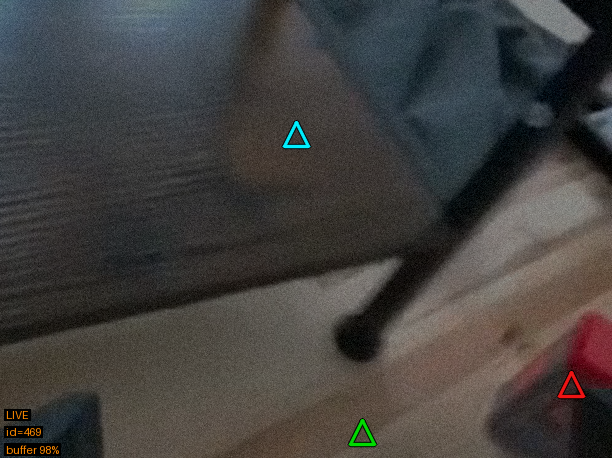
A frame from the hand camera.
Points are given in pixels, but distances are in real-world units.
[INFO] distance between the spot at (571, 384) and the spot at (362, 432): 109 mm
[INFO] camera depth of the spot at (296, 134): 378 mm
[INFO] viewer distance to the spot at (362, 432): 425 mm
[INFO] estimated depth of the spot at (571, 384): 415 mm
